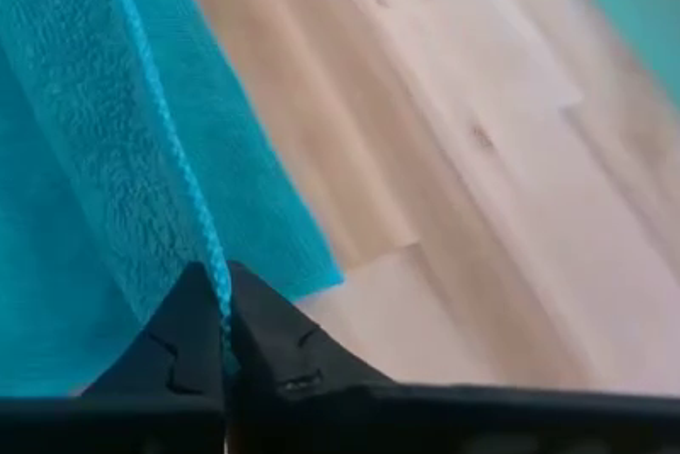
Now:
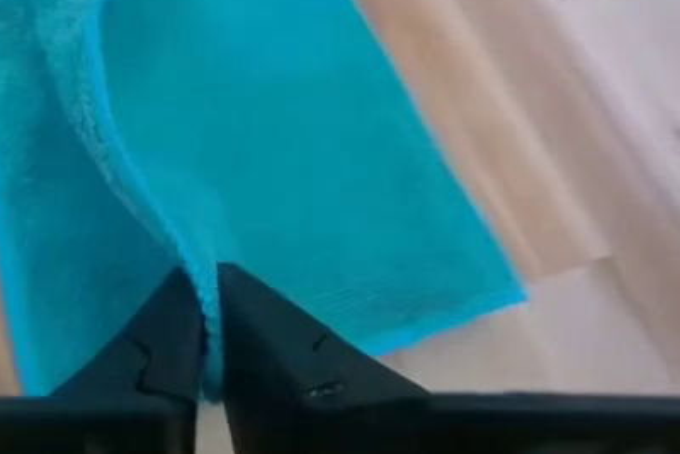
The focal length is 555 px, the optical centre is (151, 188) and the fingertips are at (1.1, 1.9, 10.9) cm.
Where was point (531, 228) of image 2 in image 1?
[350, 217]
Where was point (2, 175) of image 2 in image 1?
out of view
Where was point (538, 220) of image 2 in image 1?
[355, 210]
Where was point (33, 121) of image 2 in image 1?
out of view
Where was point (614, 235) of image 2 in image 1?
[421, 224]
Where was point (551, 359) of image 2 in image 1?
[365, 339]
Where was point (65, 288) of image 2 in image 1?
out of view
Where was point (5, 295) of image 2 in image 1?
out of view
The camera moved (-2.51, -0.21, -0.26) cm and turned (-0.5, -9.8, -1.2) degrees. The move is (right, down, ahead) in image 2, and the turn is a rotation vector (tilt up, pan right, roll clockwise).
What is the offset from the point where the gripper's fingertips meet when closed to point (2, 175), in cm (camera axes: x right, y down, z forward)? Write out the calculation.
In image 1: out of view, so can't triangulate
Estimated depth ≈ 17.4 cm
Right of the camera = (x - centre x) * depth / focal length = (2 - 151) * 17.4 / 555 = -4.7 cm
Down from the camera = (y - centre y) * depth / focal length = (175 - 188) * 17.4 / 555 = -0.4 cm
Offset = (right, down, depth) - fingertips = (-4.7, -0.4, 17.4) - (1.1, 1.9, 10.9) = (-5.8, -2.3, 6.5) cm
Is that point where the fingertips would close? no
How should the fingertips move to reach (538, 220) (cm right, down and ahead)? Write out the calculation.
In image 1: (355, 210)
Lens distortion: small
Without the rotation = (355, 210) rotated by (0.5, 9.8, 1.2) degrees = (471, 212)
Parallax in x = 471 - 538 = -67 px
Pixels from centre = 471 - 151 = 320 px
Depth = (focal length * move right - pixels from centre * move ahead) / parallax = (555 * (-2.51) - 320 * (-0.26)) / (-67) = (-1393.05 - (-83.2)) / (-67) = -1309.85 / (-67) = 19.5 cm
Right of the camera = (x - centre x) * depth / focal length = (538 - 151) * 19.5 / 555 = 13.6 cm
Down from the camera = (y - centre y) * depth / focal length = (220 - 188) * 19.5 / 555 = 1.1 cm
Offset = (right, down, depth) - fingertips = (13.6, 1.1, 19.5) - (1.1, 1.9, 10.9) = (12.5, -0.8, 8.6) cm
Is that point where the fingertips would close? no
